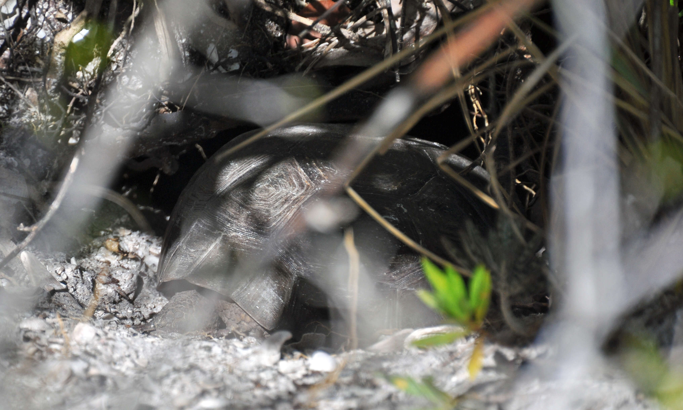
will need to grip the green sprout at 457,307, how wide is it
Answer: approximately 59 millimeters
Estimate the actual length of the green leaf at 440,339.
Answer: approximately 38 millimeters
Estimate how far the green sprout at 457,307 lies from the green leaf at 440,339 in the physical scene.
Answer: approximately 30 millimeters
